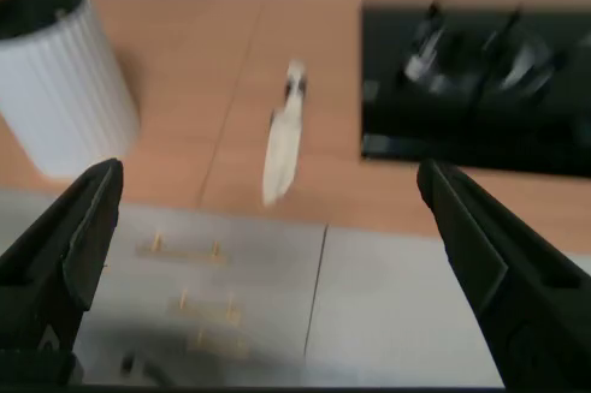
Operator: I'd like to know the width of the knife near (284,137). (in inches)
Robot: 1.6in or so.
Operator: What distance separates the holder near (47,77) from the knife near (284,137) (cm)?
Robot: About 27.8cm apart.
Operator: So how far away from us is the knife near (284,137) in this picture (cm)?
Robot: Roughly 50.2cm.
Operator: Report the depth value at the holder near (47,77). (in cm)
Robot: 39.8cm, roughly.
